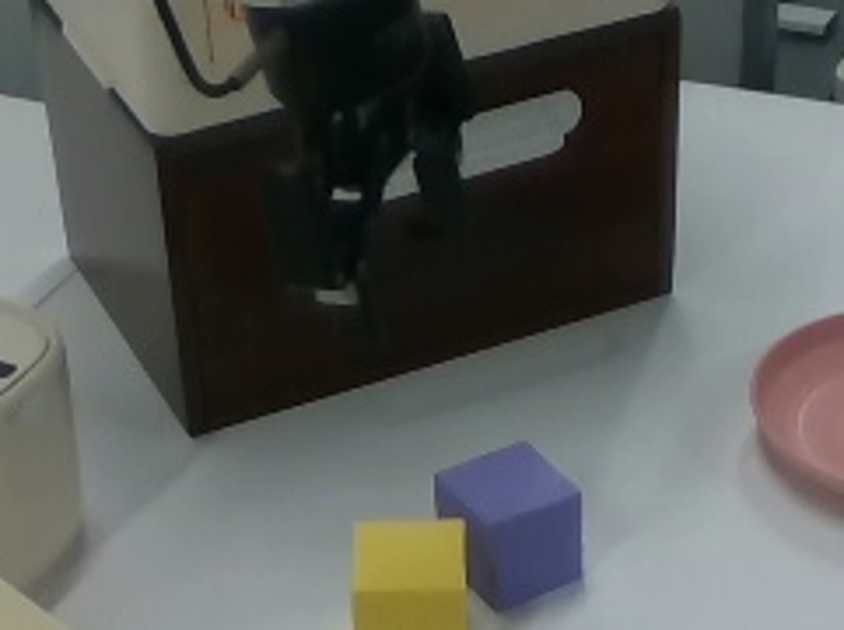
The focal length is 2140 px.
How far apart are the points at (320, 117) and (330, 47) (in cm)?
3.5
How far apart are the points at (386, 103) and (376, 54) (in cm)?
5.3
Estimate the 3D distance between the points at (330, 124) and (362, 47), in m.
0.039
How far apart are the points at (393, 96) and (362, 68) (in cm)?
5.6
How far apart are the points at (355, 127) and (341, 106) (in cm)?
2.1
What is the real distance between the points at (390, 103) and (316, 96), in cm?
5.3
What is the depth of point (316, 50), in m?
0.893
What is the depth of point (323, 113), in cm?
91.1
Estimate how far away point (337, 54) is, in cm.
89.3
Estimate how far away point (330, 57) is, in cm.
89.4
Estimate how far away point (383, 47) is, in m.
0.897
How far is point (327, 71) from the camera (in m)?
0.898
